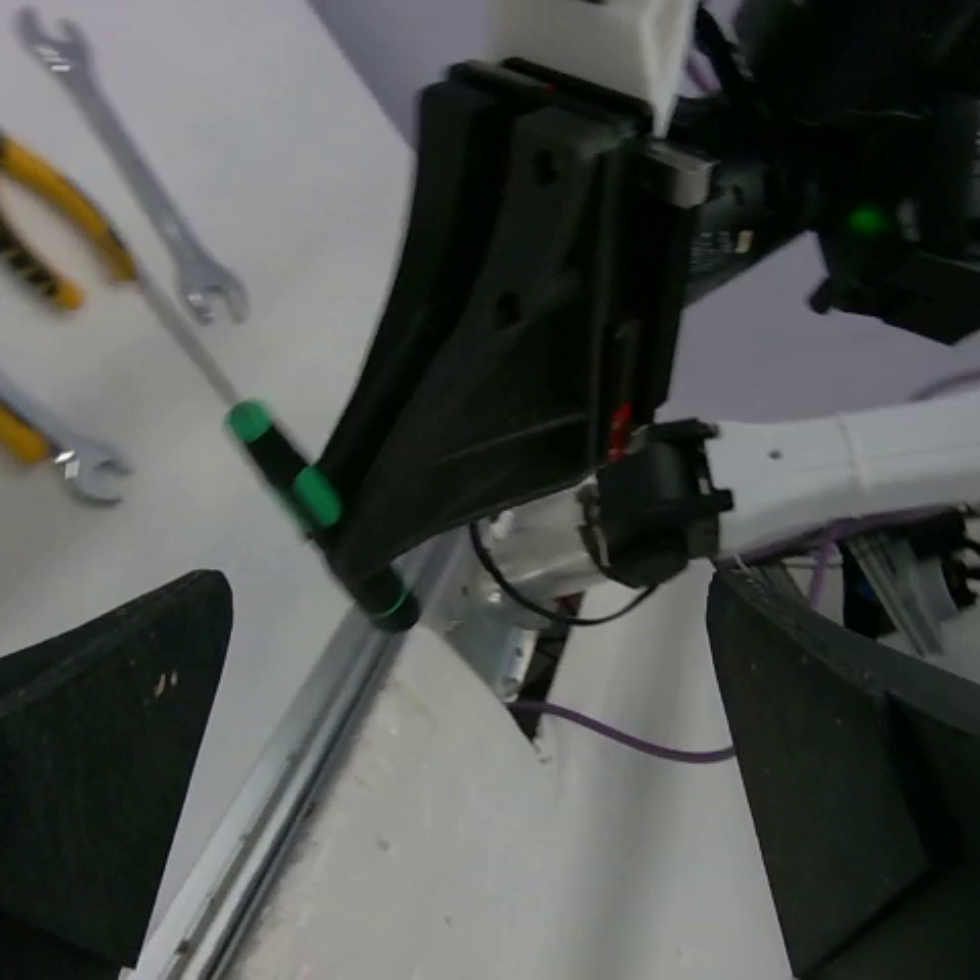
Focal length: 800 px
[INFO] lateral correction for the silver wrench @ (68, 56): left
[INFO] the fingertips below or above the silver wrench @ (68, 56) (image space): below
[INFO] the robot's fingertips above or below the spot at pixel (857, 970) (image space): above
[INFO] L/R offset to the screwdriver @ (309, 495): left by 40 millimetres
